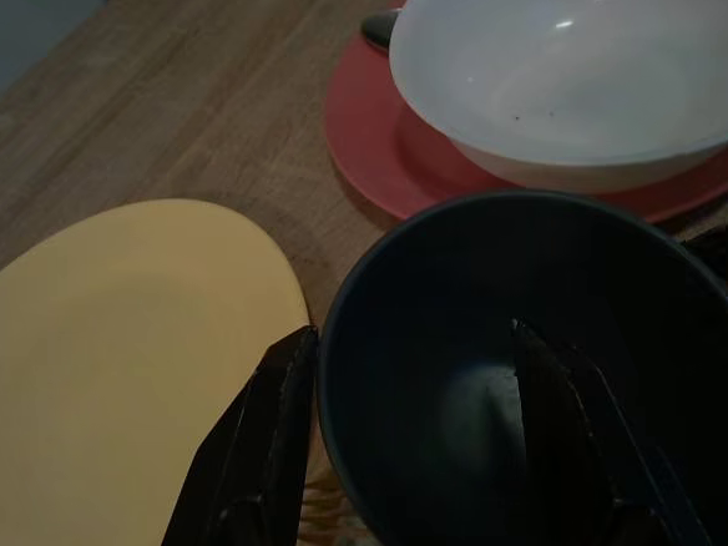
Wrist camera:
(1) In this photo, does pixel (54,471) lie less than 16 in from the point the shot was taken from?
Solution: yes
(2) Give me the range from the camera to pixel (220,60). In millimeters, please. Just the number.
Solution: 354
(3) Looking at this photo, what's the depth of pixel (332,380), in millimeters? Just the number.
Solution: 102
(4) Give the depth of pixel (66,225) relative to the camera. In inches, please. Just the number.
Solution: 11.7
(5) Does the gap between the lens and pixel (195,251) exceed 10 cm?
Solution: yes
